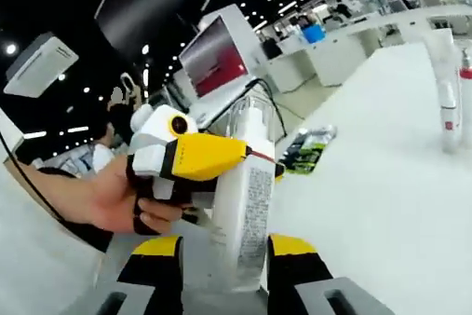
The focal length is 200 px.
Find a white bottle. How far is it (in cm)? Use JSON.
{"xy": [244, 189], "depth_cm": 10.0}
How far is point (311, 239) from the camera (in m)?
0.24
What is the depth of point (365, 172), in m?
0.27
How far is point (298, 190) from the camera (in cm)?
34.0
